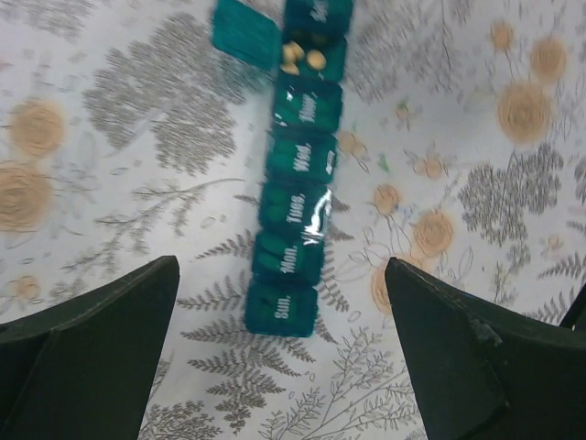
Depth reading at the spot at pixel (452, 104)?
A. 23.6 cm
B. 14.8 cm
A.

If you measured straight from the spot at pixel (31, 368) to the spot at pixel (165, 293) with a ruler, what would you get?
A. 7.1 cm
B. 3.3 cm
C. 4.8 cm
A.

Identify the one closer to the camera: the spot at pixel (165, 293) or the spot at pixel (244, 214).
A. the spot at pixel (165, 293)
B. the spot at pixel (244, 214)
A.

From the viewpoint of this shot, is the spot at pixel (31, 368) under 3 cm away?
A. Yes
B. No
B.

What's the distance to the spot at pixel (557, 258) from the camera position?
A. 46.7 cm
B. 6.9 cm
C. 13.1 cm
D. 24.7 cm
D.

From the camera, how far is the spot at pixel (524, 176)?
A. 45.8 cm
B. 24.4 cm
C. 86.2 cm
B.

Could you estimate how far the spot at pixel (179, 166) is from the camera?
A. 42.0 cm
B. 21.3 cm
B.

